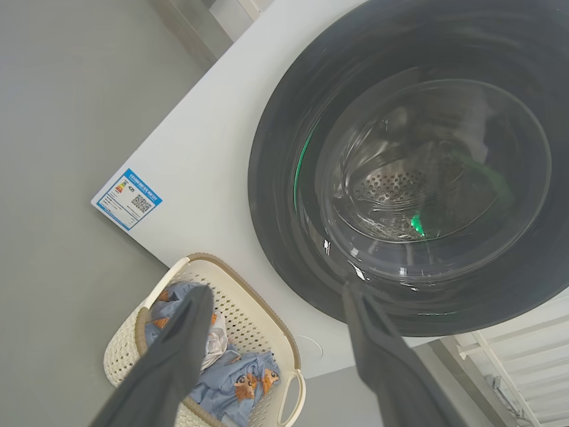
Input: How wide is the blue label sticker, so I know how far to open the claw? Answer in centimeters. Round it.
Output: 6
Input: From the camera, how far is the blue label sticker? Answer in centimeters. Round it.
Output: 50
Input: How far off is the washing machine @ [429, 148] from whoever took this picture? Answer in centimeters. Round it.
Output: 44
